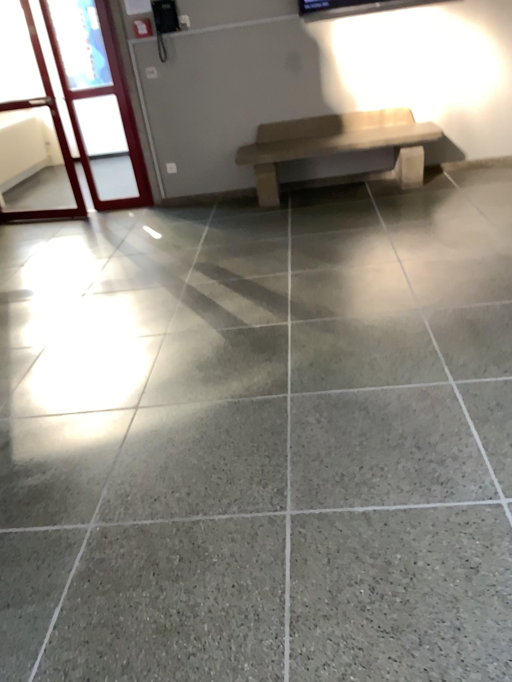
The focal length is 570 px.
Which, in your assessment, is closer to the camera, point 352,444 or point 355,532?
point 355,532

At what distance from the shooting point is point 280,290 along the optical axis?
3467 mm

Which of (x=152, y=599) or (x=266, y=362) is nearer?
(x=152, y=599)

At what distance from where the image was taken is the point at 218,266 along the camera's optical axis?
3947 millimetres

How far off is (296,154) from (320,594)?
3.83 meters

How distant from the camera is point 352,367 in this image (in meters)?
2.62

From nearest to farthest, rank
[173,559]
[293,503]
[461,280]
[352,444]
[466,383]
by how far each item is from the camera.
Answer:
[173,559] → [293,503] → [352,444] → [466,383] → [461,280]

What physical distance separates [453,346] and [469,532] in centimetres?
109

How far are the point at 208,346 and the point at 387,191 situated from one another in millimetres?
2644

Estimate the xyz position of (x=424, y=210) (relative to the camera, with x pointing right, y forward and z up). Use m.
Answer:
(1.27, 4.36, 0.98)

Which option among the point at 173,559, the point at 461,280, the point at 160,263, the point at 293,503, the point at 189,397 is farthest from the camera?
the point at 160,263

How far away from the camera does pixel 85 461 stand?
2.30 meters

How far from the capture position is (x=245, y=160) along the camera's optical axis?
16.0 feet

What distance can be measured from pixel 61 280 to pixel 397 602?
330cm

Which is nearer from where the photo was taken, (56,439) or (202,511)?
(202,511)

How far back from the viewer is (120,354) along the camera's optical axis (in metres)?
3.03

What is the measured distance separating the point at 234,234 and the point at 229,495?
2825mm

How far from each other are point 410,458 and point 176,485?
33.7 inches

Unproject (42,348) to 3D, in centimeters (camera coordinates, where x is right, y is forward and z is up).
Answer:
(-120, 321, -6)

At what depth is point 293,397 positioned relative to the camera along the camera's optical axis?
2486mm

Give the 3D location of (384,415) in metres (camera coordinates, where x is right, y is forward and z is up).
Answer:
(0.51, 2.30, -0.31)

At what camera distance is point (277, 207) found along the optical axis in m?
4.93

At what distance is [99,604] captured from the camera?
5.60 ft
